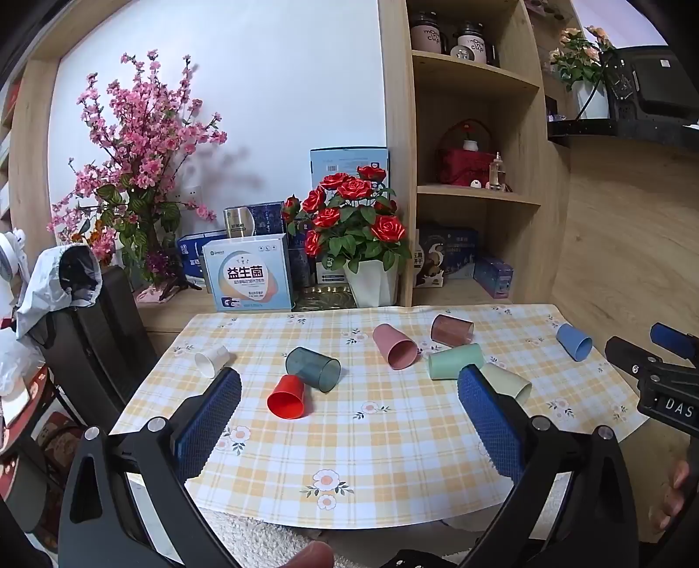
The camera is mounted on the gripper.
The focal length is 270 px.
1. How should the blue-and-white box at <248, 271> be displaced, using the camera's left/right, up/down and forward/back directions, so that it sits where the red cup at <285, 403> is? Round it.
8 in to the right / 11 in down / 14 in back
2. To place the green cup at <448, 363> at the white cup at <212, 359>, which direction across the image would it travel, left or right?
left
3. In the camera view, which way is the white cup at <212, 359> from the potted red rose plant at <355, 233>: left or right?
left
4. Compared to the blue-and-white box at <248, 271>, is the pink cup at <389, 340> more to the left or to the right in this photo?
right
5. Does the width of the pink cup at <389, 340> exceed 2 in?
yes
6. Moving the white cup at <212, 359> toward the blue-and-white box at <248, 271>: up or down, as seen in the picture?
up
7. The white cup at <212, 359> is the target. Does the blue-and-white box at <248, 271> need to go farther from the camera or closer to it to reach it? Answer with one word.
closer
